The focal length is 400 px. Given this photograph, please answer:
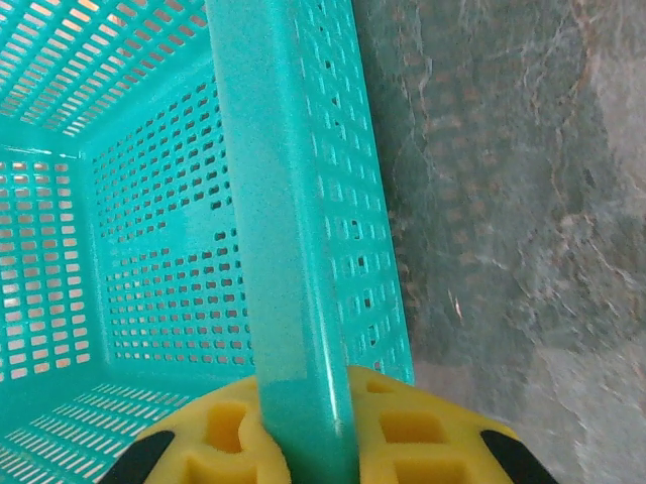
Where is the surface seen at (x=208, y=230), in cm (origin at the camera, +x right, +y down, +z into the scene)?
(-6.9, -0.5, 23.0)

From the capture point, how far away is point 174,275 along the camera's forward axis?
25.3cm

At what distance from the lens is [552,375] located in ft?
0.441

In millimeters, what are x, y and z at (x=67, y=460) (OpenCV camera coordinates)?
(-125, 106, 187)

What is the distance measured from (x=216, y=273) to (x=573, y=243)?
0.578ft

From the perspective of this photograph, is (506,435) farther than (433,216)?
No

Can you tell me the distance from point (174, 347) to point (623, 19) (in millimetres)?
266

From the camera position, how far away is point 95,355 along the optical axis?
306 mm

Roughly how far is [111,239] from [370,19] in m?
0.249

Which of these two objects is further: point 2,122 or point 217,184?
point 2,122

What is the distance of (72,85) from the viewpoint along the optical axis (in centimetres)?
24.7

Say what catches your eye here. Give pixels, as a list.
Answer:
- teal plastic mesh basket [151, 253]

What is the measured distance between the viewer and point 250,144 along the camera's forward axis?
0.215ft

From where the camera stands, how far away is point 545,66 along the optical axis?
12.1cm

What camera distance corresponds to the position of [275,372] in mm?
66

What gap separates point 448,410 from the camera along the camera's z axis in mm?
70

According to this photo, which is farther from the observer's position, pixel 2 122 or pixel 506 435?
pixel 2 122

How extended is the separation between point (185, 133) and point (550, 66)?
196 millimetres
